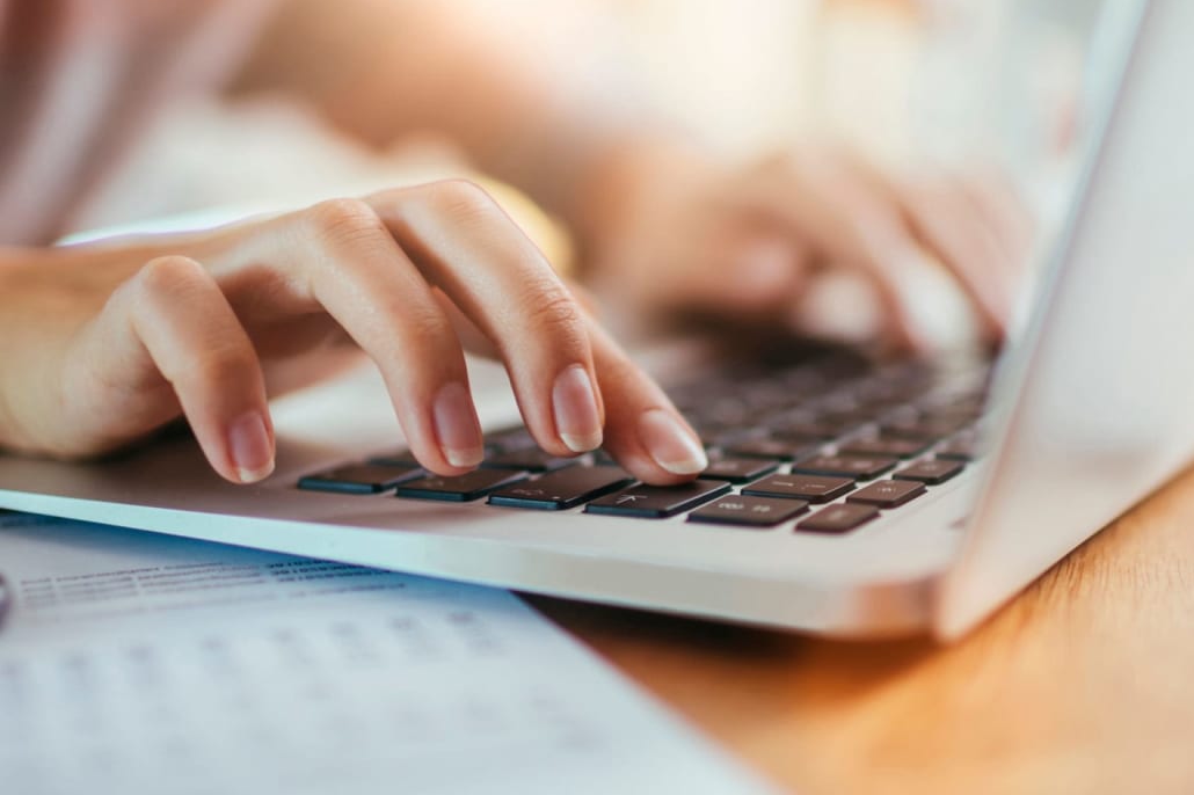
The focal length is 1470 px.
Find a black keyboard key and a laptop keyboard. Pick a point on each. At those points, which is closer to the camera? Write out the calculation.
Black keyboard key: pixel (659, 500), depth ≈ 20.7 cm
Laptop keyboard: pixel (756, 451), depth ≈ 24.8 cm
Compare the depths: 20.7 < 24.8
Closer: black keyboard key
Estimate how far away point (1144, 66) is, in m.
0.173
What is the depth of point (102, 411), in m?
0.239
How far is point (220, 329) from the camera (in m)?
0.219
